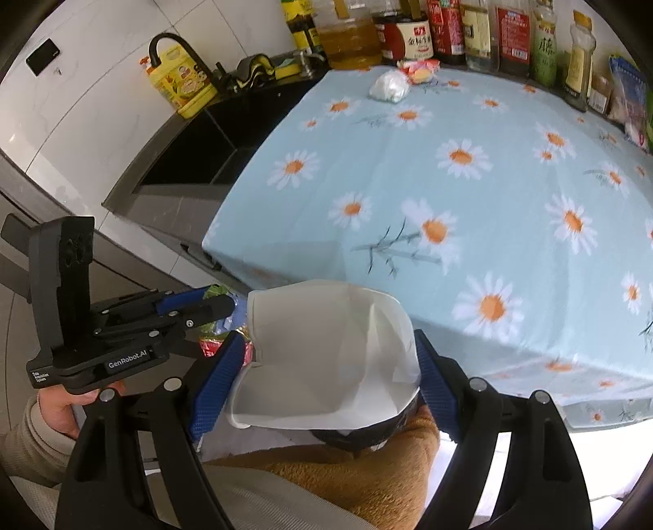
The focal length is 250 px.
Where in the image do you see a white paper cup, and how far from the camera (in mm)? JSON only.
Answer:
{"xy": [326, 350], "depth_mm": 98}

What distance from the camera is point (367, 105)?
28.9 cm

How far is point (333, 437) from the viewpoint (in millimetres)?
431

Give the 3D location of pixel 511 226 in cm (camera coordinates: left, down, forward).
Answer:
(-15.7, -3.7, 16.3)

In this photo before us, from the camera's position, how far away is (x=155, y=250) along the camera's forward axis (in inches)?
25.76

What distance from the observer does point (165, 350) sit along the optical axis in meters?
0.124

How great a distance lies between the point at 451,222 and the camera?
0.183m

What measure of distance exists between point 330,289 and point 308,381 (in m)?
0.043

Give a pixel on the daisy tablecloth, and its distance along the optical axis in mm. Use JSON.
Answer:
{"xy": [489, 195], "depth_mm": 180}

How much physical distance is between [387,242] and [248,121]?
58.2cm

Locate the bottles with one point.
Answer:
(482, 29)

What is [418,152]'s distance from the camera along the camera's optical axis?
225 millimetres

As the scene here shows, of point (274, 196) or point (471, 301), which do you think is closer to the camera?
point (471, 301)

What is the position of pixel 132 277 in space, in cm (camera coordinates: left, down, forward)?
(58.6, 1.9, 60.7)

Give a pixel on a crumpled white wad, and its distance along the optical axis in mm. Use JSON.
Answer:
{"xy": [389, 87], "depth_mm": 250}

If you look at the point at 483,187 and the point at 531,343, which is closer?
the point at 531,343

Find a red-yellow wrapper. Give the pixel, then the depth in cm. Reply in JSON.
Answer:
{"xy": [420, 69], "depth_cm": 25.5}

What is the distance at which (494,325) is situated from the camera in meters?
0.142

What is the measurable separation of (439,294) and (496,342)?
0.057 metres

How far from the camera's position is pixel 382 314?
0.098 m

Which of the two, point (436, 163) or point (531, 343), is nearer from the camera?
point (531, 343)

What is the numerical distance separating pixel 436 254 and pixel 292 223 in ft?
0.438
